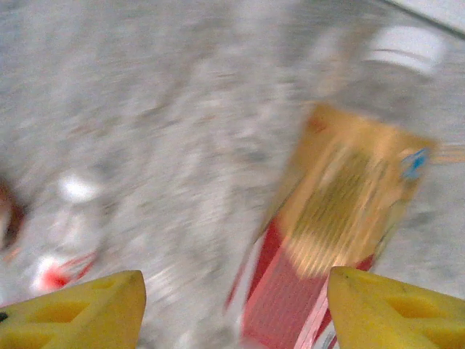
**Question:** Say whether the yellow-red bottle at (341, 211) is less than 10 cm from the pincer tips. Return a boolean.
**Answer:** true

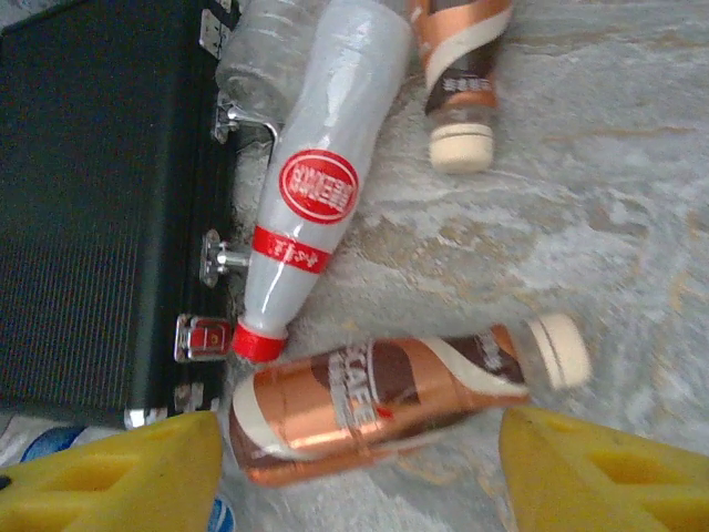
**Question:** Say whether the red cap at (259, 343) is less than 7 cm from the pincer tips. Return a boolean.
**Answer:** false

